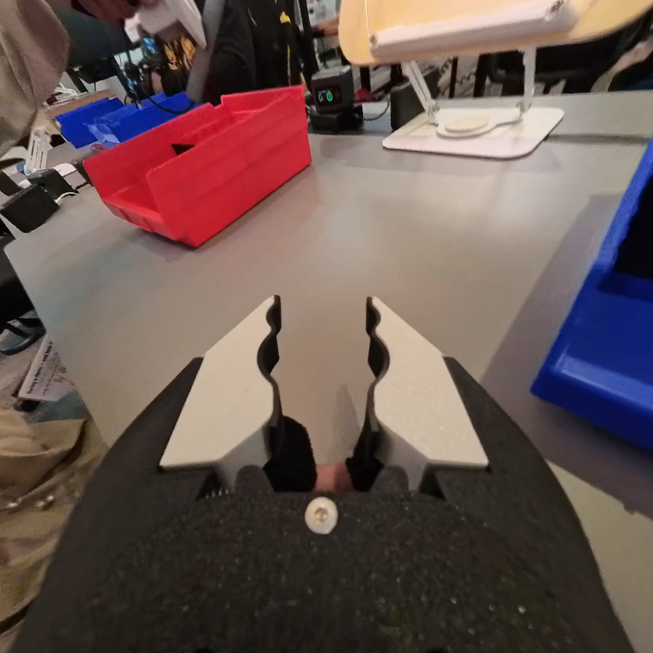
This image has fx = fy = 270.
Is the grey table at (388,230) out past 0.5 meters from the camera? Return a boolean.
False
What depth would a depth sensor at the camera report for the red bin at (212,176)? Answer in a sentence.
The depth is 0.35 meters.
The blue bin at (607,335): less than 0.3 meters from camera? Return a boolean.
True
I'm wondering how far pixel (163,29) is from the blue bin at (607,335). Tell me briefly.
Around 0.54 meters.
So how far away from us is pixel (345,222) in this picture? Tell me briefly.
About 0.35 meters from the camera.
please estimate depth for pixel (124,277)
Tell me briefly.
About 0.38 meters from the camera.
Estimate, in the real 3D scene, the distance from the red bin at (212,176) to pixel (345,222). Tell me briefly.
roughly 0.18 meters
